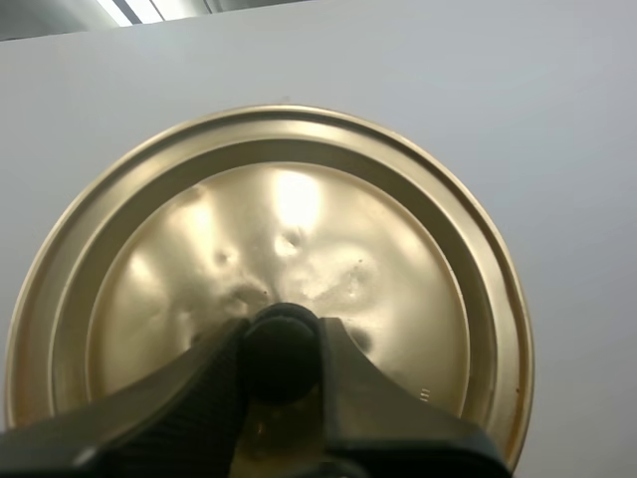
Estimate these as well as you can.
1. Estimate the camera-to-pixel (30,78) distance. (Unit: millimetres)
348 millimetres.
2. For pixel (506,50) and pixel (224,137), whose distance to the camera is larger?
Pixel (506,50).
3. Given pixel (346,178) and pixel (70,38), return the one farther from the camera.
Pixel (70,38).
